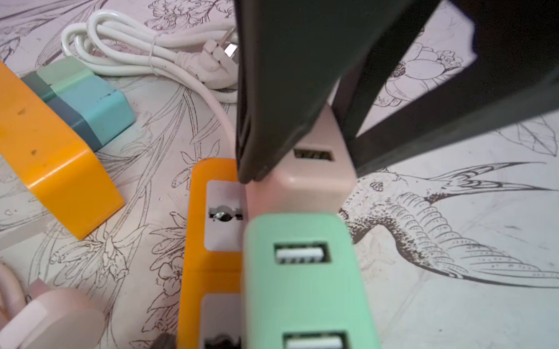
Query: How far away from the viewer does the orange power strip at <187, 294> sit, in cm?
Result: 8.4 cm
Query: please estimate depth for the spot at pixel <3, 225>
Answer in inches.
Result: 5.8 in
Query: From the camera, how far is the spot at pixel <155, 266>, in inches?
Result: 5.4 in
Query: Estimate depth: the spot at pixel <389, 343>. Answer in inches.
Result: 4.8 in
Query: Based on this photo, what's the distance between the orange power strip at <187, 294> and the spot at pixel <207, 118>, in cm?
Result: 14.7 cm
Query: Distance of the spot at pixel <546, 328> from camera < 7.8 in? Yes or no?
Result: Yes
